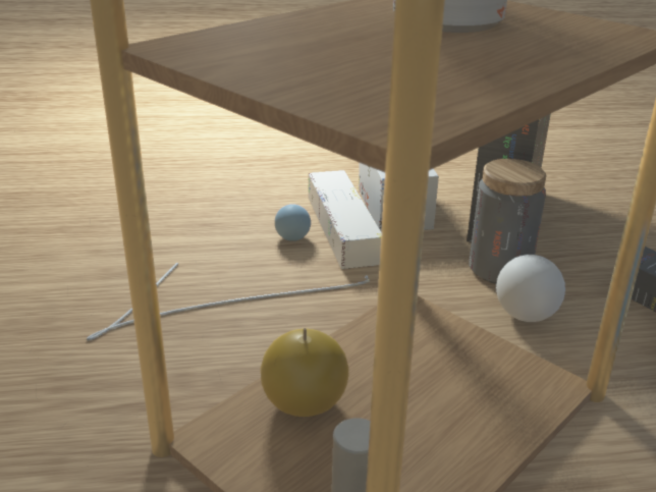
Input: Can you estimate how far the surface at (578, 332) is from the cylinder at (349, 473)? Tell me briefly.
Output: ~344 mm
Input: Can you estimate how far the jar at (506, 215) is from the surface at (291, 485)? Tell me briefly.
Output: ~359 mm
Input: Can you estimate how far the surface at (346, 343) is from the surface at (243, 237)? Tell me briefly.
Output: ~244 mm
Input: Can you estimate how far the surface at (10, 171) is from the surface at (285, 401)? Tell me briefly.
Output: ~639 mm
